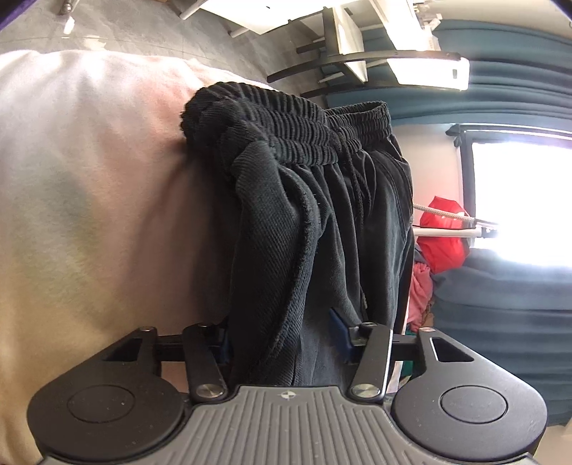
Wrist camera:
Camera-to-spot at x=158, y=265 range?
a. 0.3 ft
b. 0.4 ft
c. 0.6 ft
b. 0.4 ft

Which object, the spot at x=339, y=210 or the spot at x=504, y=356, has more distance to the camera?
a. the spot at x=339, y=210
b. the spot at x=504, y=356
b. the spot at x=504, y=356

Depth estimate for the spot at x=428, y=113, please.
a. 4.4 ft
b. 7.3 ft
a. 4.4 ft

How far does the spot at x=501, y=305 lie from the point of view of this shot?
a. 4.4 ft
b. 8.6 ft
a. 4.4 ft

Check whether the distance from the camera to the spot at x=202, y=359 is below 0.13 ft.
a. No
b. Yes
a. No

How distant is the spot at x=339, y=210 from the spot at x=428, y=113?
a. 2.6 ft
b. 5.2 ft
b. 5.2 ft

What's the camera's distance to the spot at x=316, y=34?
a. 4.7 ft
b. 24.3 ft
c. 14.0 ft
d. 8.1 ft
a. 4.7 ft

